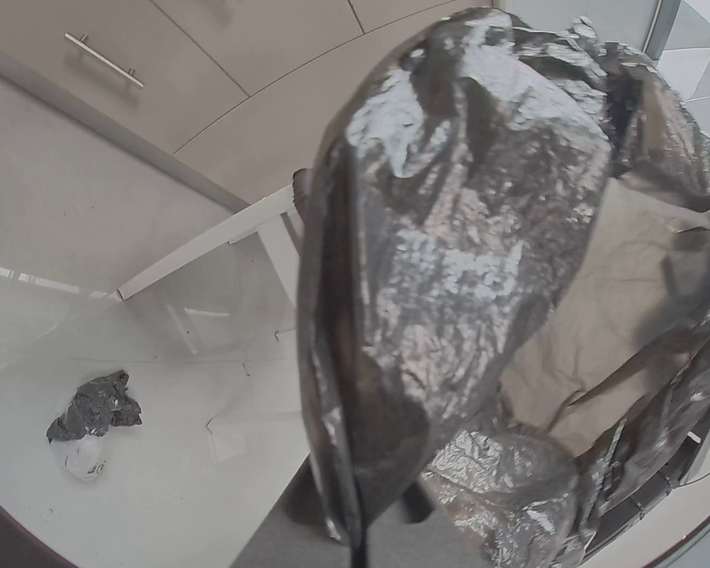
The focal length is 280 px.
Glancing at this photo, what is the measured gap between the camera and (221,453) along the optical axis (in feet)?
1.779

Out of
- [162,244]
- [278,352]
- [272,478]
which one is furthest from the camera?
[278,352]

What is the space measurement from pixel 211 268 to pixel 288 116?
429 millimetres

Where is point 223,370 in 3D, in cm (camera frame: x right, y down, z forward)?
(-31.9, 21.2, 63.2)

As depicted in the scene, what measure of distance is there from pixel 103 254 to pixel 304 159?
472 mm

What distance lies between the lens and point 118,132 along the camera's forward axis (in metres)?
0.438

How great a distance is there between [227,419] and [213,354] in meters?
0.165

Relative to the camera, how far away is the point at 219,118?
17.61 inches

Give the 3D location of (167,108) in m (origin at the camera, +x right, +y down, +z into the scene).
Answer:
(-0.338, -0.311, 0.391)

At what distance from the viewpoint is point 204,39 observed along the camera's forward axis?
11.64 inches

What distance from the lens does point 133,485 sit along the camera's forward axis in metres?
0.339

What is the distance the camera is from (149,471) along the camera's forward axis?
377 millimetres

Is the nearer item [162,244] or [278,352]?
[162,244]

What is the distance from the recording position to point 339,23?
1.052 ft

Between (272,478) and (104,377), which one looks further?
(272,478)

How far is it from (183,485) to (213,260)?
21.17 inches

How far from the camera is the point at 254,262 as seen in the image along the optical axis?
2.849ft

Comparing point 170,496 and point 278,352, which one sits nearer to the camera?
point 170,496

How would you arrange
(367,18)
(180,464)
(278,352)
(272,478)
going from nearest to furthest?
(367,18), (180,464), (272,478), (278,352)

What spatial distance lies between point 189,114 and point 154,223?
0.263 meters

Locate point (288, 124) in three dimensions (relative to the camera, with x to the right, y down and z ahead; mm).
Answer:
(-133, -318, 504)

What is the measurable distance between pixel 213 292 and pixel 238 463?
42.7 cm

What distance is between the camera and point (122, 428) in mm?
366
